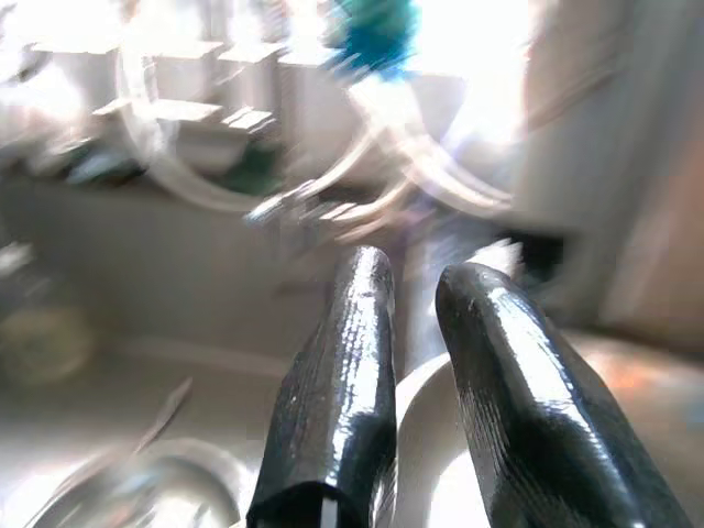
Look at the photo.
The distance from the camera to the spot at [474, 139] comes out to 0.418 metres.
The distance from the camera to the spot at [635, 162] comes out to 0.203 metres.
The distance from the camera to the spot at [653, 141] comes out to 0.195 metres.
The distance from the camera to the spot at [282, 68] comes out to 0.439 metres.
